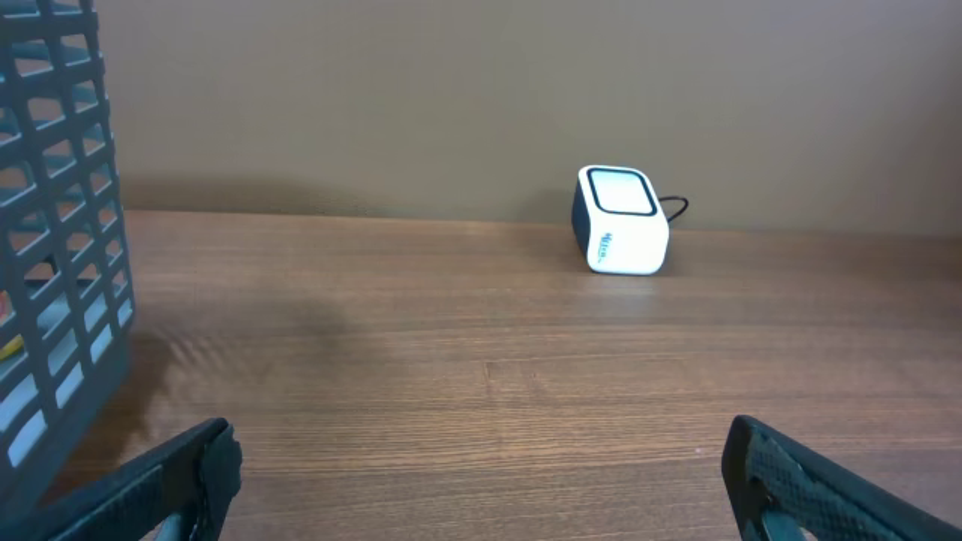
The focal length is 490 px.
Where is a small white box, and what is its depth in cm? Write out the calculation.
Pixel: (620, 223)
Edge pixels: (571, 220), (666, 220)
Apparent span = 666 - 571 = 95 px
Real span ≈ 10.6 cm
Distance = focal length * real span / apparent span = 490 * 10.6 / 95 = 54.7 cm
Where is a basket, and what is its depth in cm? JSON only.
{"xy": [65, 268], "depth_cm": 24.7}
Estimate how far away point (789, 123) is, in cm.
64.1
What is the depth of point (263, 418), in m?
0.322
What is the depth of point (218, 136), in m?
0.565
